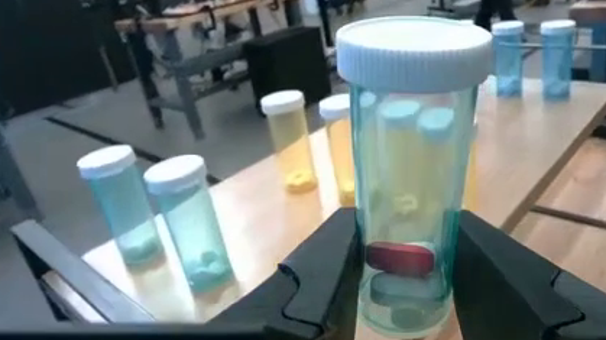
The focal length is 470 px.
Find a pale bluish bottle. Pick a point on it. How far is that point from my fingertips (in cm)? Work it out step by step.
Where the fingertips would meet: at (412, 233), depth ~ 11.0 cm
Pale bluish bottle: at (107, 167), depth ~ 23.2 cm
Forward = object depth - fingertip depth = 23.2 - 11.0 = 12.2 cm
Right of the fingertips ~ -14.0 cm
Down from the fingertips ~ -1.1 cm
Distance = sqrt(forward**2 + right**2 + down**2) = sqrt(12.2**2 + (-14.0)**2 + (-1.1)**2) = 18.6 cm
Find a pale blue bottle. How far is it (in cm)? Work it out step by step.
Location: (557, 31)
Edge pixels: (557, 20), (557, 100)
Size in the image = 100 - 20 = 80 px
Physical size ~ 6.6 cm
Depth = focal length * physical size / size in the image = 470 * 6.6 / 80 = 38.8 cm
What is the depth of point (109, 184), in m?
0.235
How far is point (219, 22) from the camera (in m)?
3.577
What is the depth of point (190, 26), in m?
3.209
